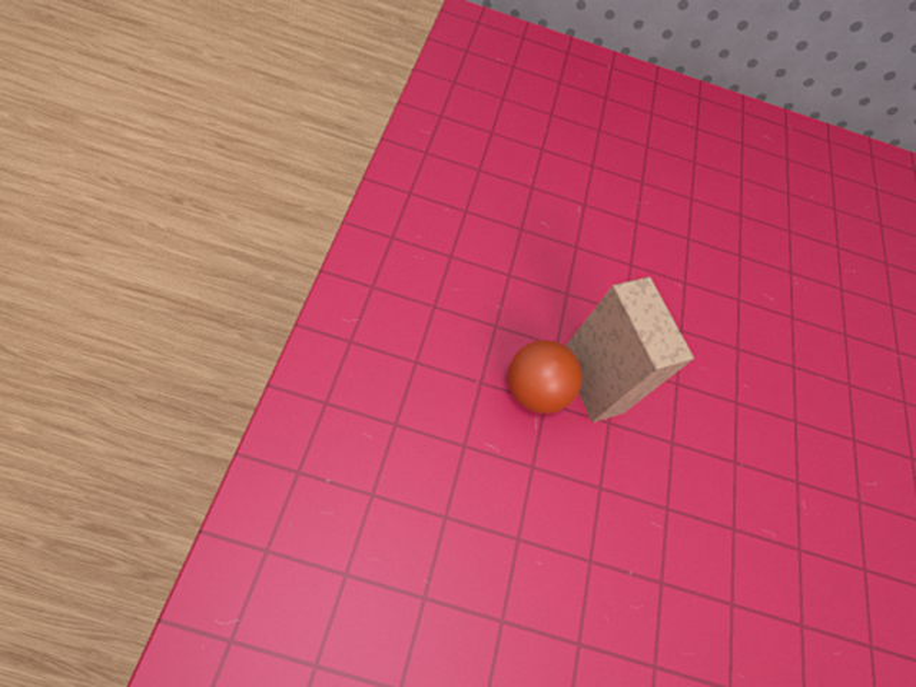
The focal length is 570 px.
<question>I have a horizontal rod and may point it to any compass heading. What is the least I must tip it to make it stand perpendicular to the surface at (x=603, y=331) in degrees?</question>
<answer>0°</answer>
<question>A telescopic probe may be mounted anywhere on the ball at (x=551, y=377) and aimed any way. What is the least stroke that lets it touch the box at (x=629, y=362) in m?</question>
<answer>0.005 meters</answer>
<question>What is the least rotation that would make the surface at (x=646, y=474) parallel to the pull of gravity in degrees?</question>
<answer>90°</answer>
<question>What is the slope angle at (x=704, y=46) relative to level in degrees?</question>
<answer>90°</answer>
